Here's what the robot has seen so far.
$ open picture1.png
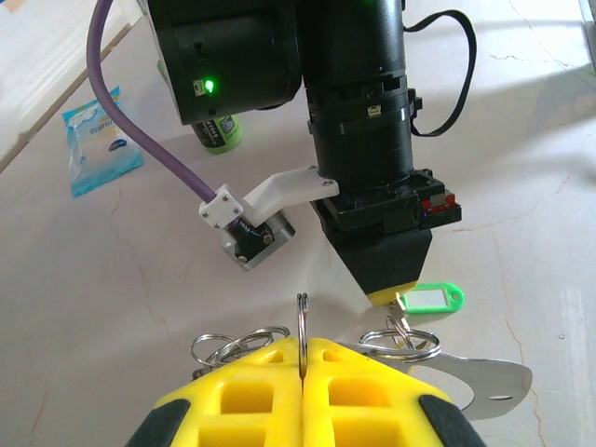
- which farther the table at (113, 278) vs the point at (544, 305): the table at (113, 278)
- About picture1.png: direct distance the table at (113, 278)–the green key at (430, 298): 11.3 inches
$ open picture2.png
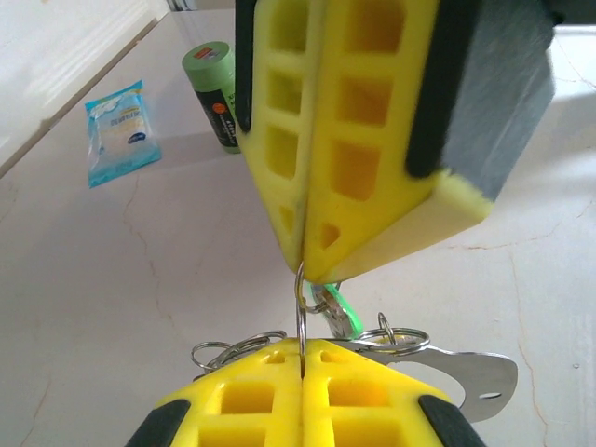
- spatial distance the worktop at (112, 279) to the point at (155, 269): 1.8 inches
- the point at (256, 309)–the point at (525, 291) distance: 8.0 inches
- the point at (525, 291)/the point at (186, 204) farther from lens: the point at (186, 204)
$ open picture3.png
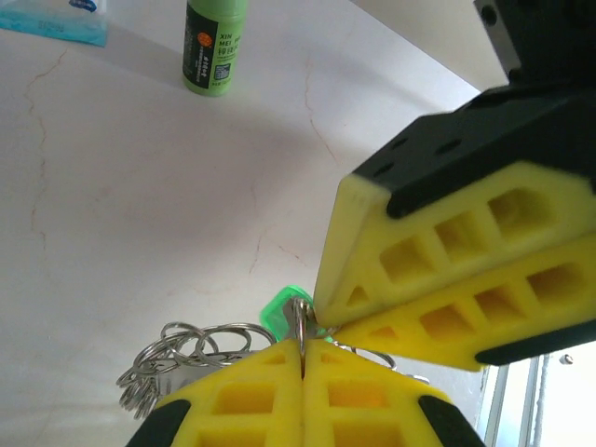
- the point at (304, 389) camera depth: 2.7 inches
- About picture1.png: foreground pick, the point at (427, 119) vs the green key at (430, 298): the green key at (430, 298)
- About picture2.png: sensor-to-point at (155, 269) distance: 13.5 inches
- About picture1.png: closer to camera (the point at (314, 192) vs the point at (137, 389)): the point at (314, 192)
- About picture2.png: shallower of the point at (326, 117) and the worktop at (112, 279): the point at (326, 117)
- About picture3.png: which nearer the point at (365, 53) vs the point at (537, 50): the point at (537, 50)
